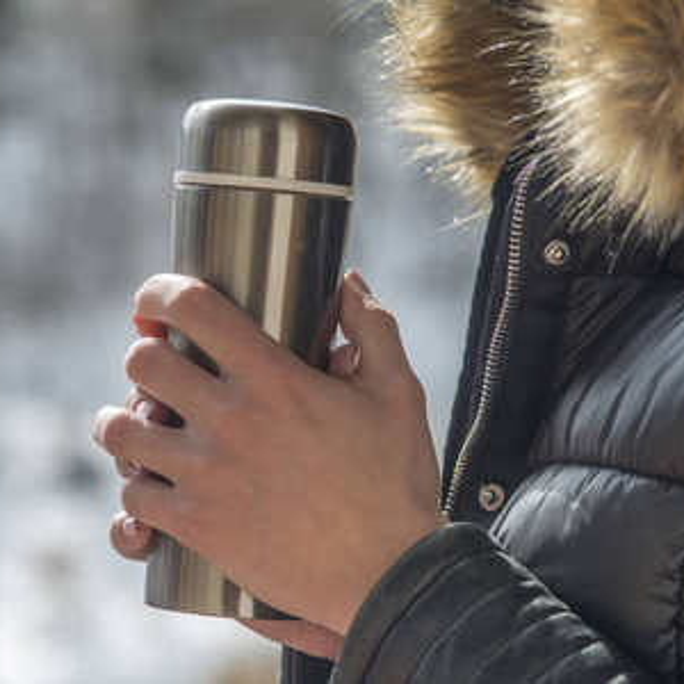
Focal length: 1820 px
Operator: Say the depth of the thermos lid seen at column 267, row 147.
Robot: The camera is 27.8 in from the thermos lid seen at column 267, row 147.
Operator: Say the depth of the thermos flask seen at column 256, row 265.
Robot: The camera is 28.2 in from the thermos flask seen at column 256, row 265.
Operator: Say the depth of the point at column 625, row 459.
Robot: The camera is 27.6 in from the point at column 625, row 459.
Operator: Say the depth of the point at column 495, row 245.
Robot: The camera is 33.6 in from the point at column 495, row 245.
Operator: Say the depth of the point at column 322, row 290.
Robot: The camera is 28.7 in from the point at column 322, row 290.
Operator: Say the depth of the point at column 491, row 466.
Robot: The camera is 32.0 in from the point at column 491, row 466.
